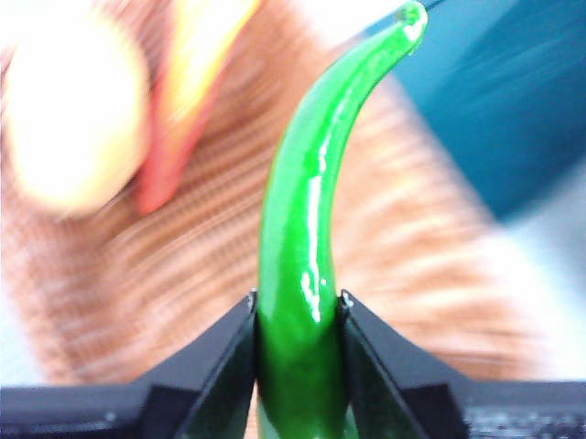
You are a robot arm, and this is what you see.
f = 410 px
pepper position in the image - <307, 248>
